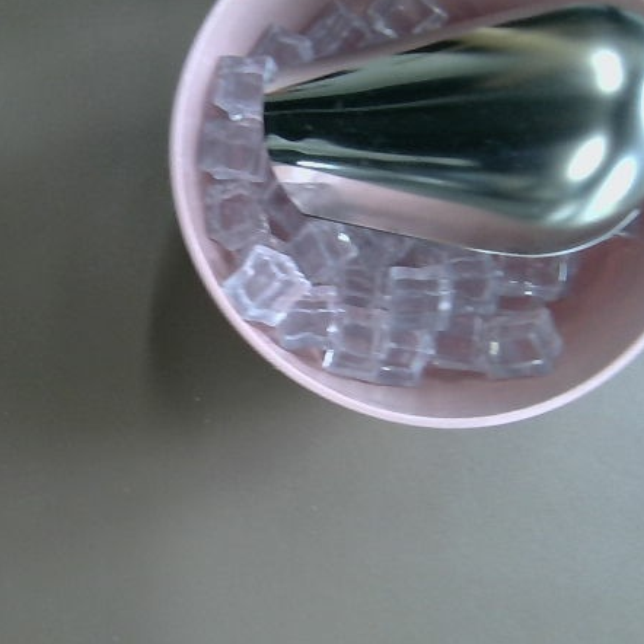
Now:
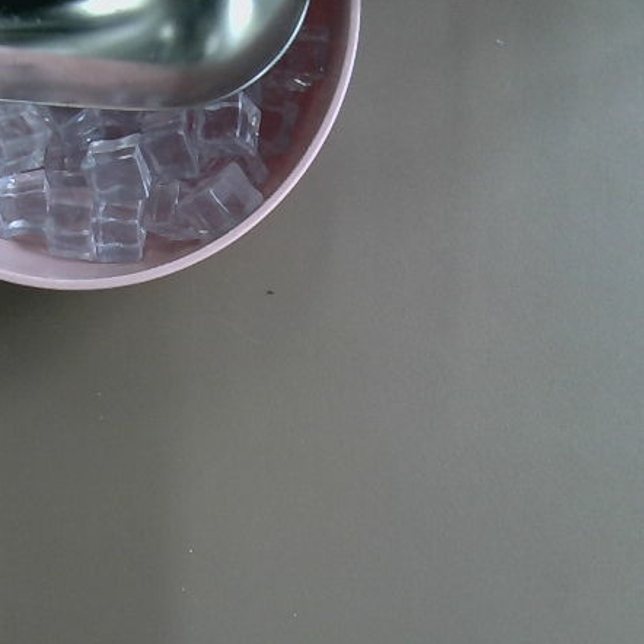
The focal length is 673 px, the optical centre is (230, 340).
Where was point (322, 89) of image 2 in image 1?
[634, 252]
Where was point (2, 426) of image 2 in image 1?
[210, 532]
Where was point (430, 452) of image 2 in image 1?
[638, 601]
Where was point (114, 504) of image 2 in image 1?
[319, 628]
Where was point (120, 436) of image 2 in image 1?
[333, 555]
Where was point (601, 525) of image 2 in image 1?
out of view
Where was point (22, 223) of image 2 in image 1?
[310, 337]
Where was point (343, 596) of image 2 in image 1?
out of view
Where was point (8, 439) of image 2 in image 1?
[215, 547]
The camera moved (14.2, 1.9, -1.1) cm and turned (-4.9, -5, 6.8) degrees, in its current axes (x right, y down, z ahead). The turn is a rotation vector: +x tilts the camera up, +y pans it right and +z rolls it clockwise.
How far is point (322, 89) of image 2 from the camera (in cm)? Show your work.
In image 1: (634, 252)
Lens distortion: small
Corrected for the turn = (634, 252) rotated by (4.9, 5, -6.8) degrees = (709, 131)
Shift in x = 709 - 322 = 387 px
Pixels from centre = 709 - 230 = 479 px
Depth = (focal length * move right - pixels from centre * move ahead) / shift = (673 * 14.2 - 479 * (-1.1)) / 387 = (9556.6 - (-526.9)) / 387 = 10083.5 / 387 = 26.1 cm
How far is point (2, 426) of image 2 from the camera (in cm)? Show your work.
In image 1: (210, 532)
Lens distortion: small
Corrected for the turn = (210, 532) rotated by (4.9, 5, -6.8) degrees = (288, 469)
Shift in x = 288 - 2 = 286 px
Pixels from centre = 288 - 230 = 58 px
Depth = (focal length * move right - pixels from centre * move ahead) / shift = (673 * 14.2 - 58 * (-1.1)) / 286 = (9556.6 - (-63.8)) / 286 = 9620.4 / 286 = 33.6 cm
